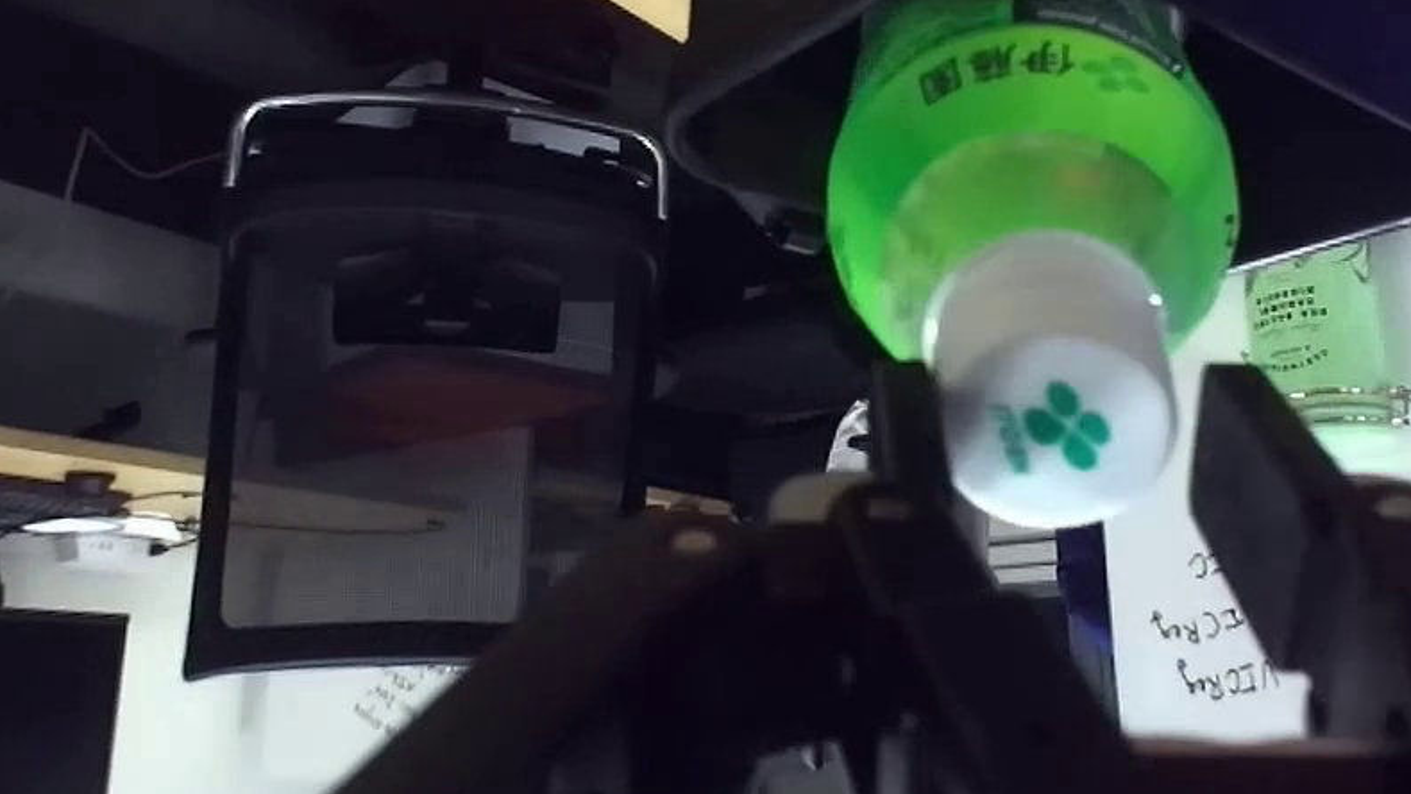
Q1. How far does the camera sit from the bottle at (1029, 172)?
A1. 18.3 cm

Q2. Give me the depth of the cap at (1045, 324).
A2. 15.8 cm

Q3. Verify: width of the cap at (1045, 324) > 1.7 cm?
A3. yes

